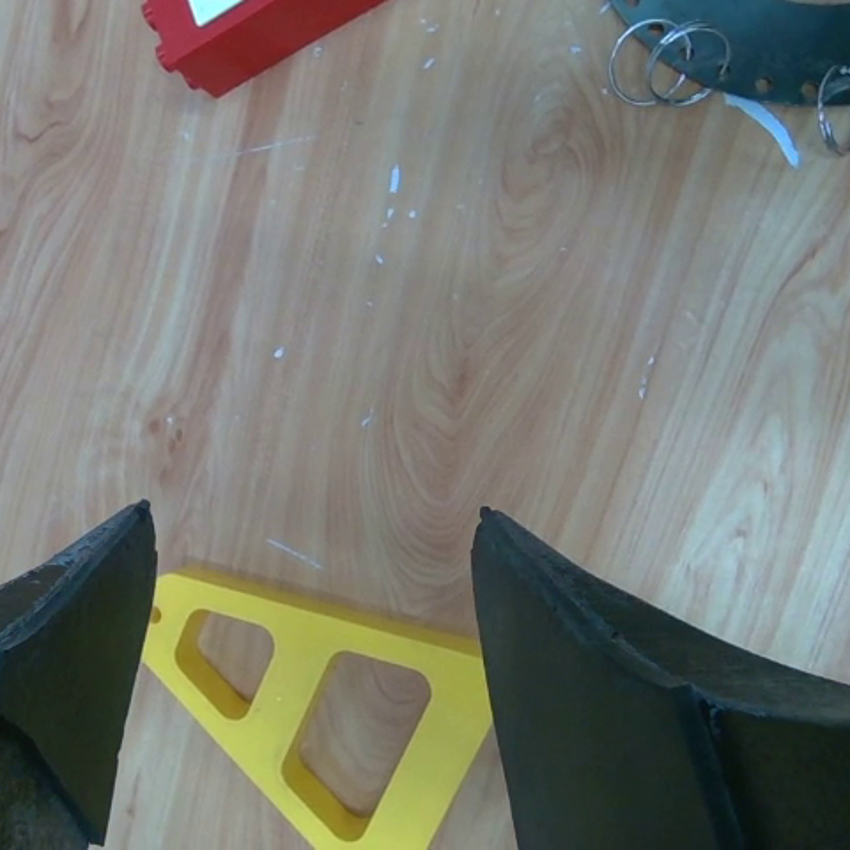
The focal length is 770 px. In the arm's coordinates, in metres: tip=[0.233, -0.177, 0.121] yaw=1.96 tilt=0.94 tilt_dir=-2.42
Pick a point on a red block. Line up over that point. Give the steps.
Red block: at (247, 36)
Where the gripper would land: (451, 481)
Gap right in the image ≈ -0.062 m
Gap up in the image ≈ 0.142 m
Image right, in the arm's axes = (cos(yaw), sin(yaw)) = (cos(1.96), sin(1.96)) = (-0.379, 0.925)
Image up, in the arm's axes = (-sin(yaw), cos(yaw)) = (-0.925, -0.379)
Move = gap right * image right + gap up * image up = -0.062 * (-0.379, 0.925) + 0.142 * (-0.925, -0.379) = (-0.108, -0.111) m
New position = tip + move = (0.233, -0.177) + (-0.108, -0.111) = (0.125, -0.288) m
Length of the move = sqrt((-0.108)^2 + (-0.111)^2) = 0.155 m
Lined up before moving (within 0.02 m)? 0.155 >= 0.02, so no
